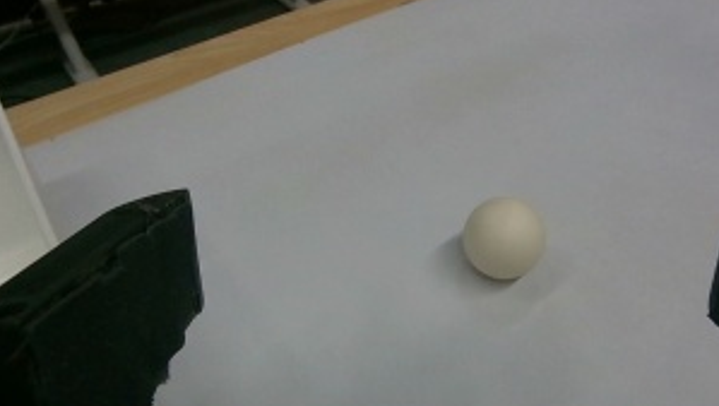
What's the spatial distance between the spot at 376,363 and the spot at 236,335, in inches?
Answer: 2.6 inches
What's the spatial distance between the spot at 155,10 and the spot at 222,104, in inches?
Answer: 75.9 inches
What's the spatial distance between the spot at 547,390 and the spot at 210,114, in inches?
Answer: 11.2 inches
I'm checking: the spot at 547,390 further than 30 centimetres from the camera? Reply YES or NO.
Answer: NO
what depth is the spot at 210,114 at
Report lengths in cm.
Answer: 38.0 centimetres
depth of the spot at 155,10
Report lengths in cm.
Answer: 206.3 centimetres
